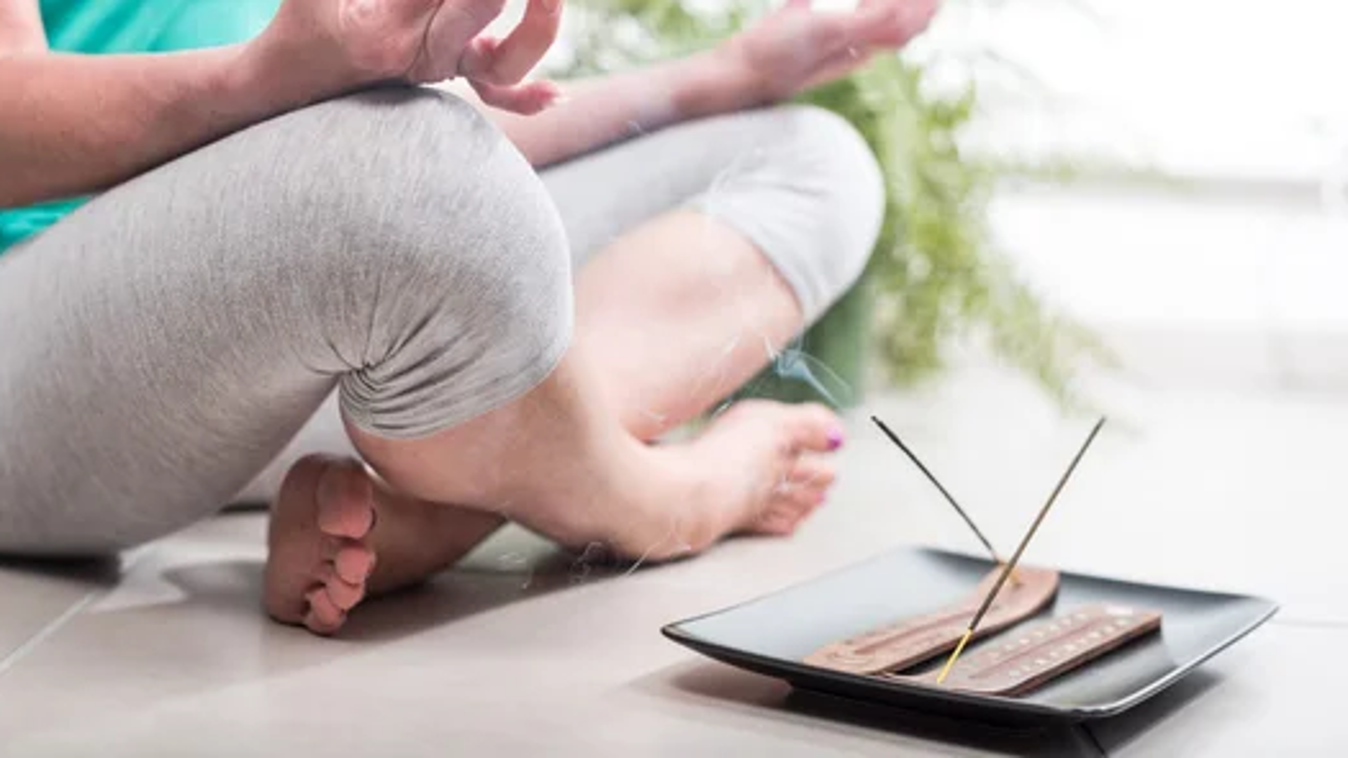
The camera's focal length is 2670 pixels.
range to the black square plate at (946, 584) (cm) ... 153.6
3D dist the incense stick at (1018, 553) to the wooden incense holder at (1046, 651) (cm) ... 6.0
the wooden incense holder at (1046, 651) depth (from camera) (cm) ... 137.5
